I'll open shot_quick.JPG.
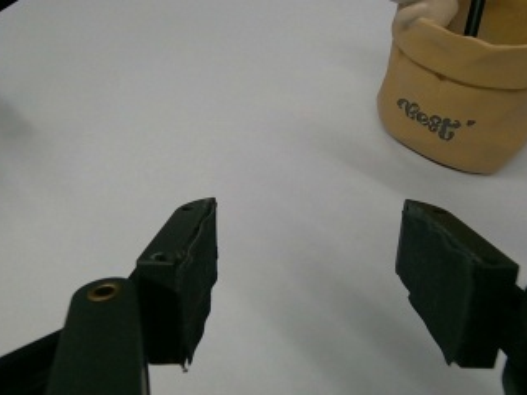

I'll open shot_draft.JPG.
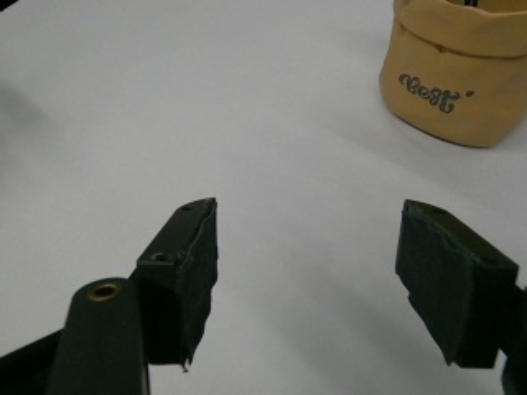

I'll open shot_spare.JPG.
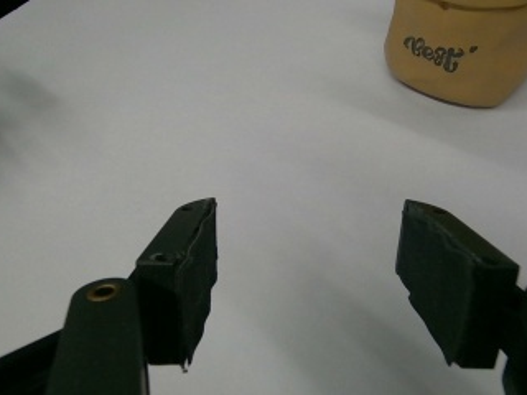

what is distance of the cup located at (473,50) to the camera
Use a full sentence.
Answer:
As far as I can tell, the cup located at (473,50) is 16.5 centimetres from the camera.
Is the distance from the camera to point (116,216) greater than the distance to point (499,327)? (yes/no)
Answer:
Yes.
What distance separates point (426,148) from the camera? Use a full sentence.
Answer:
As far as I can tell, point (426,148) is 18.4 centimetres from the camera.
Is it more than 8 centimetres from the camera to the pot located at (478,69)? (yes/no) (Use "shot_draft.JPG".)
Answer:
Yes.
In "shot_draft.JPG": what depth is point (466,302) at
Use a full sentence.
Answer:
The depth of point (466,302) is 7.0 centimetres.
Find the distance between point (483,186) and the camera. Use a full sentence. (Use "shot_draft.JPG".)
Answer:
The picture puts point (483,186) at a depth of 17.1 centimetres.
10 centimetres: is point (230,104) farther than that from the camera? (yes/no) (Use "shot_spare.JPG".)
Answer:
Yes.
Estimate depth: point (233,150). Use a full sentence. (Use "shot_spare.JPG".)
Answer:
Relative to the camera, point (233,150) sits at a depth of 22.4 centimetres.
